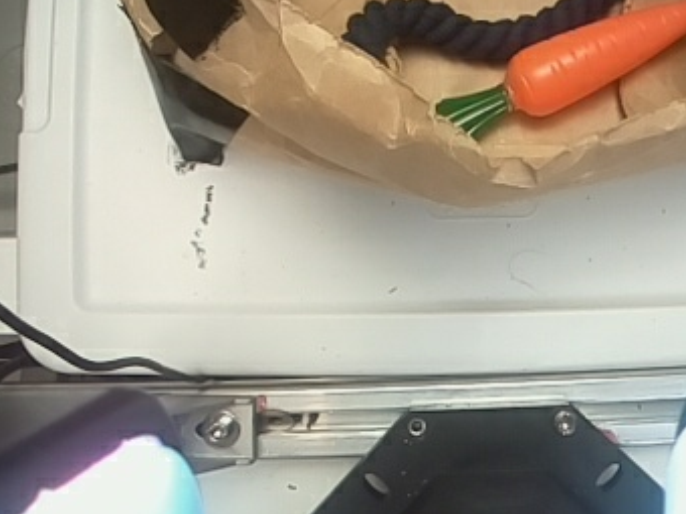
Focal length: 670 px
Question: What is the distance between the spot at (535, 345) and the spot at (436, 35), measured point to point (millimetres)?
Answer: 138

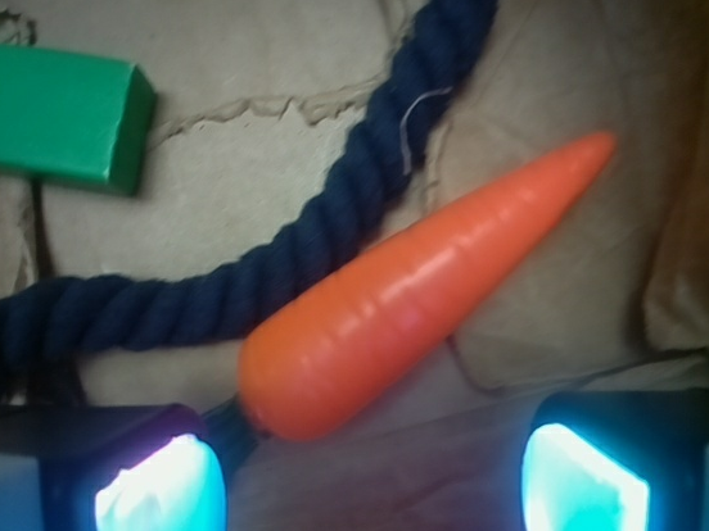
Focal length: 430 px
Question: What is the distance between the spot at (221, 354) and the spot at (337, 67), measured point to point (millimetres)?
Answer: 78

